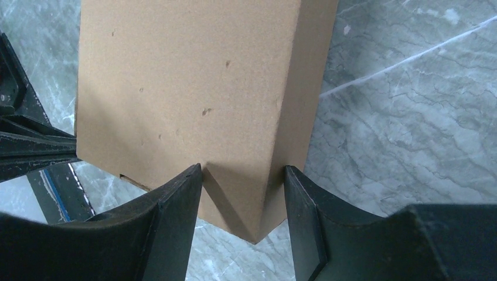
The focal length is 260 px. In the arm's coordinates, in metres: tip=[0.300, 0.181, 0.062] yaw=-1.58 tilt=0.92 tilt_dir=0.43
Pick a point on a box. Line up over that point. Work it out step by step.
Box: pixel (201, 69)
Spot straight below the gripper: (243, 171)
Error right in the picture ≈ -0.020 m
Error up in the picture ≈ 0.058 m
Picture right, in the arm's axes = (cos(yaw), sin(yaw)) = (cos(-1.58), sin(-1.58)) = (-0.009, -1.000)
Picture up, in the arm's axes = (-sin(yaw), cos(yaw)) = (1.000, -0.009)
Move = error right * picture right + error up * picture up = -0.020 * (-0.009, -1.000) + 0.058 * (1.000, -0.009) = (0.058, 0.019) m
Goal = tip + move = (0.300, 0.181) + (0.058, 0.019) = (0.358, 0.200) m
Distance to move = sqrt(0.058^2 + 0.019^2) = 0.061 m
Lined up before the move (within 0.02 m)? 0.061 >= 0.02, so no
